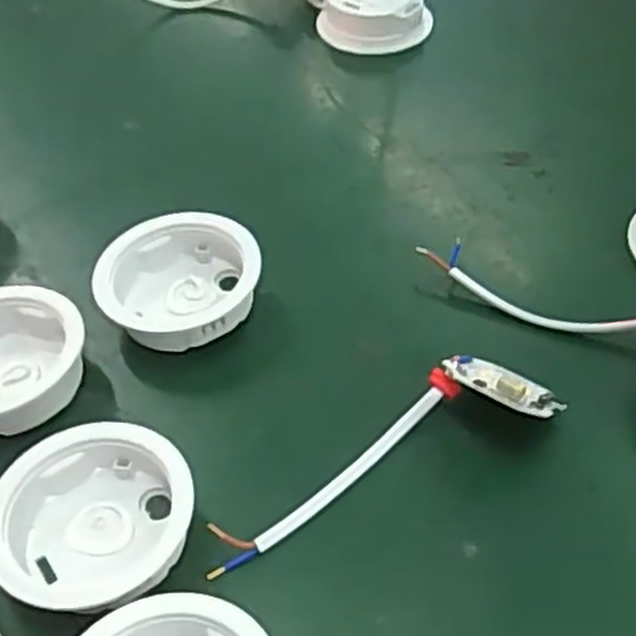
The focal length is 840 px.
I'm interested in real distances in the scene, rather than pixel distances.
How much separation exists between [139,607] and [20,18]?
0.473 meters

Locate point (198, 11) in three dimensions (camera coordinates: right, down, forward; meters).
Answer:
(-0.080, -0.205, 0.602)

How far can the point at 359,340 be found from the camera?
14.97 inches

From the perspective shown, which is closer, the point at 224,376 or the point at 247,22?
the point at 224,376

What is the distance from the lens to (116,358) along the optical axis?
0.379 metres

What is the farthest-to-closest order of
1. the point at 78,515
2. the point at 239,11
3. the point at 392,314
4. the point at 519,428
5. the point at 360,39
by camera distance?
1. the point at 239,11
2. the point at 360,39
3. the point at 392,314
4. the point at 519,428
5. the point at 78,515

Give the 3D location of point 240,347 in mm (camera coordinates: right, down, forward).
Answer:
(-35, 14, 385)

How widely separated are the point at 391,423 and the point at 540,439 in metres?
0.065

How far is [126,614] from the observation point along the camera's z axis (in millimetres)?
268

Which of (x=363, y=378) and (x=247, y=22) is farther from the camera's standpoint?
(x=247, y=22)

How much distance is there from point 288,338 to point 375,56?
0.802 feet

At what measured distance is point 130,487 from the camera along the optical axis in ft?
1.067

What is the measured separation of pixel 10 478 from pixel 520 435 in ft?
0.659

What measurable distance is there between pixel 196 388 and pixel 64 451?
0.233ft

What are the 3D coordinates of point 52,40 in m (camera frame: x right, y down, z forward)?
(-0.176, -0.183, 0.597)

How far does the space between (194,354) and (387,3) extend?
0.289 meters

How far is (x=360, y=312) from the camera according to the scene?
1.291ft

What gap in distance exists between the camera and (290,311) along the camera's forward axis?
0.402m

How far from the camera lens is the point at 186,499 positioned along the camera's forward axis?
12.11 inches

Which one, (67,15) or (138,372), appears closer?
(138,372)

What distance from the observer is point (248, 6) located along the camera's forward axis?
60.8cm

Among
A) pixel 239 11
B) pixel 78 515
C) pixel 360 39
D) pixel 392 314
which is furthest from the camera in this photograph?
pixel 239 11

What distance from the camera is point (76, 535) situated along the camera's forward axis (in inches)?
12.16
